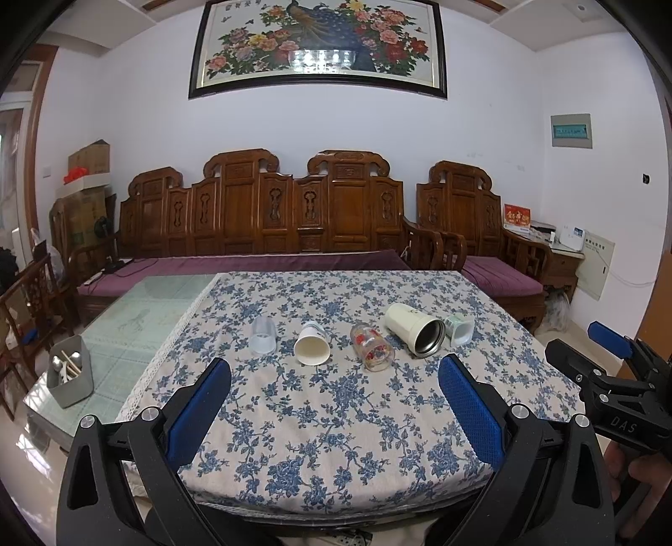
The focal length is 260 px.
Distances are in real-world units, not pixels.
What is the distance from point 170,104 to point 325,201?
1435 millimetres

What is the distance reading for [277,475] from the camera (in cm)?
28.1

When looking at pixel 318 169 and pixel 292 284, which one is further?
pixel 318 169

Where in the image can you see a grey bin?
(69, 372)

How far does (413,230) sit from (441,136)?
80.7 centimetres

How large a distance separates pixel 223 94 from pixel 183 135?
0.403 meters

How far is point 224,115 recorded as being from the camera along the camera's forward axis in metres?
1.345

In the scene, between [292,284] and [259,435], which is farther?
[292,284]

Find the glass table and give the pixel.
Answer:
[139, 311]

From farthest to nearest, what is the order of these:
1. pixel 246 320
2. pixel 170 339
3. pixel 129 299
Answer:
1. pixel 129 299
2. pixel 246 320
3. pixel 170 339

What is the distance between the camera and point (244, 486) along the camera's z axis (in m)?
0.256

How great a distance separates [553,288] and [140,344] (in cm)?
211.0

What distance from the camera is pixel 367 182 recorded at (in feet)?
5.076

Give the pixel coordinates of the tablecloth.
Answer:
(336,420)

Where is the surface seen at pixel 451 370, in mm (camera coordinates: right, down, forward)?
(52, 38, 103)

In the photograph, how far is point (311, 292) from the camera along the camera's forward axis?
82.0 cm

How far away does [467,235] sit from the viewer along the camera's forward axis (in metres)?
1.632

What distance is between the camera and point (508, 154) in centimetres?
149.6

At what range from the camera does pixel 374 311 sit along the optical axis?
719 mm

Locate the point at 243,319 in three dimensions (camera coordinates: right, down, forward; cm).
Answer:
(-24.6, 9.1, 65.7)
